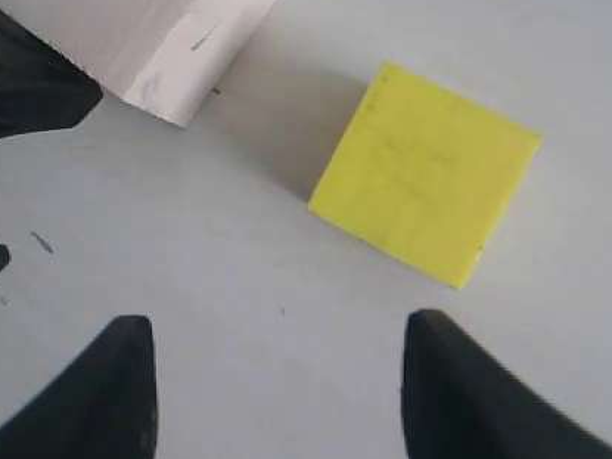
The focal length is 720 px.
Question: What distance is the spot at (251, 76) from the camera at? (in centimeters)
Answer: about 32.1 cm

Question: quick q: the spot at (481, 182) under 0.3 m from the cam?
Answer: yes

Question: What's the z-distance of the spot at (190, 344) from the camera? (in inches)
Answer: about 12.9 in

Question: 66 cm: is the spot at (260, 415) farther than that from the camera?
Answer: no

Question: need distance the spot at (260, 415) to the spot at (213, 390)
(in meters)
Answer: about 0.023 m

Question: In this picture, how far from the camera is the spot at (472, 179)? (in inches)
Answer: about 9.9 in

